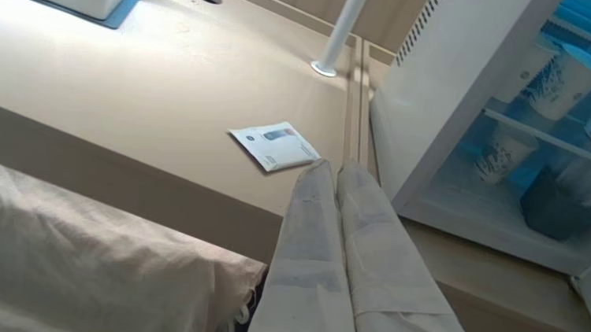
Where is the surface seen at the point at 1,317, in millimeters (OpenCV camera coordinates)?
(-547, 282, 925)

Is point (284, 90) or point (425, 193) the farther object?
point (284, 90)

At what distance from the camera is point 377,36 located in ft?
4.134

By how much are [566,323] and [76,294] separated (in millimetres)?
841

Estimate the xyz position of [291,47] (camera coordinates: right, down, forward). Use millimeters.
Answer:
(-11, -251, 1123)

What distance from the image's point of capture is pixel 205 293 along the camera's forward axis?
94.5 cm

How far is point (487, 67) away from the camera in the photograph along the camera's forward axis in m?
0.627

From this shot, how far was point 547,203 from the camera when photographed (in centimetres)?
77.5

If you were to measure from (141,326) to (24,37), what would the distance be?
1.777 ft

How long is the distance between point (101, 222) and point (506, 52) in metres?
0.738

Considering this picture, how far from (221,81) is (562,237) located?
2.004 ft

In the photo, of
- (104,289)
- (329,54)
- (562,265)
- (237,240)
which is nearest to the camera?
(237,240)

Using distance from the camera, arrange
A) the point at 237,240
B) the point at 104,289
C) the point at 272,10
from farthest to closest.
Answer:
the point at 272,10 → the point at 104,289 → the point at 237,240

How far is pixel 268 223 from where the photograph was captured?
69.0 centimetres

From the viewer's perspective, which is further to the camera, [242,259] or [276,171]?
[242,259]

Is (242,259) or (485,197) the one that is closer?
(485,197)

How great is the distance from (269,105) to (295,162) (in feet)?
0.523

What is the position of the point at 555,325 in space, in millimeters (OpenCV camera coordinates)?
(383, 235, 741)

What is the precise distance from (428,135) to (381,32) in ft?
2.010

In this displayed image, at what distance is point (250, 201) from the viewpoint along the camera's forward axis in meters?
0.678

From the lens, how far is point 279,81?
3.203ft

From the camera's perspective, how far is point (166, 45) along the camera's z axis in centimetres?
91.5

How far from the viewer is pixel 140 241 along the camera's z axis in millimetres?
948
